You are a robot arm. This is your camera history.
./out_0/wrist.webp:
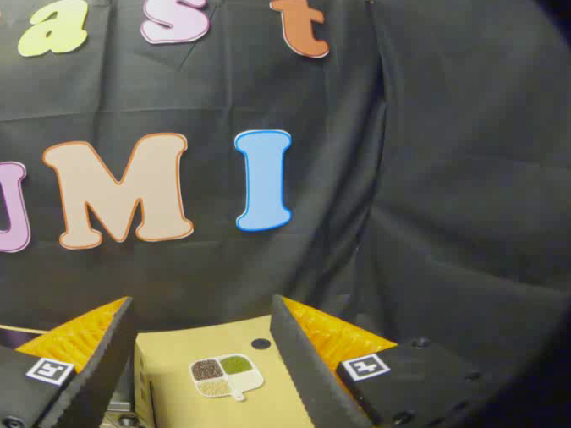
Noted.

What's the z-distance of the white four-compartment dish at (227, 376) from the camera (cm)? 54.2cm
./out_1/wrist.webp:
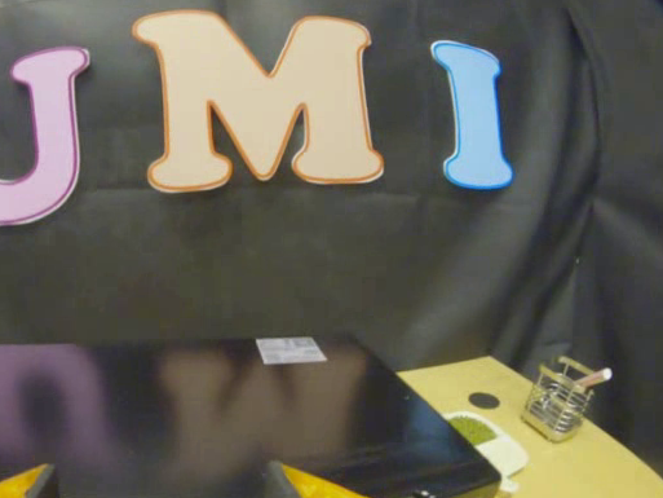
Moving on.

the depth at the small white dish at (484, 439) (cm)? 47.2cm
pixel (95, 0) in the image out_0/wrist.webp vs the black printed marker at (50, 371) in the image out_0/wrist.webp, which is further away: Pixel (95, 0) in the image out_0/wrist.webp
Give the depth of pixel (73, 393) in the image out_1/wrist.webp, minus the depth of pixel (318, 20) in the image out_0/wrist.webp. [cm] -51.9cm
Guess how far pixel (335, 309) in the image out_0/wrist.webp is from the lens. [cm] 103.5cm
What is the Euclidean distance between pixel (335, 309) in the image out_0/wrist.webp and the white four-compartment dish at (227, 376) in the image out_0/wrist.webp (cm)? 58.7cm
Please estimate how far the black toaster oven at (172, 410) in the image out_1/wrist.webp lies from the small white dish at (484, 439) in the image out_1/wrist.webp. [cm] 43.4cm
